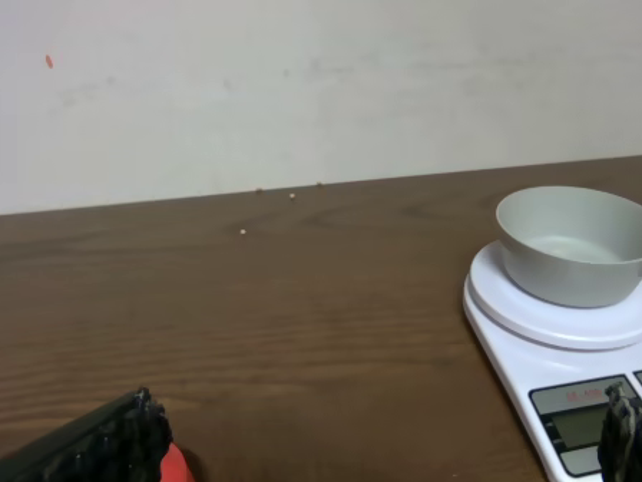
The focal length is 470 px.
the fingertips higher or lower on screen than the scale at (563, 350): Lower.
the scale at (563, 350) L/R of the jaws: Right.
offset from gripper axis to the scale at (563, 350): Right: 4.6 inches, then down: 4.7 inches.
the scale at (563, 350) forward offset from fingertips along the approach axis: 7.1 inches.
